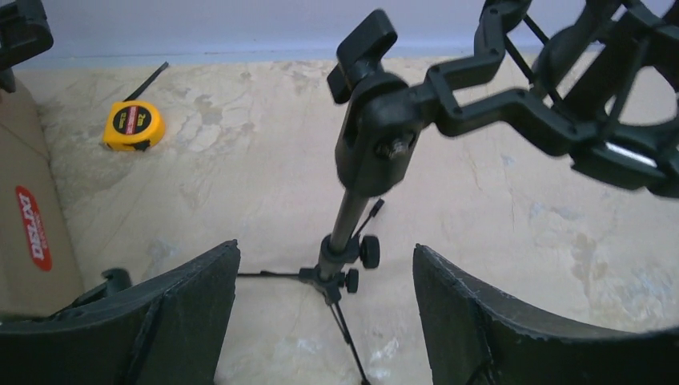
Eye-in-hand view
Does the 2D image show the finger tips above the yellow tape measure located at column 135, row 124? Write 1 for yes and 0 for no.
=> 0.
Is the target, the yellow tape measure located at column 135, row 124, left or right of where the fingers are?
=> Left.
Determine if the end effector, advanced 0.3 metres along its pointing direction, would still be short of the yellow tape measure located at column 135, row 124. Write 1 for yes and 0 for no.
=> 0
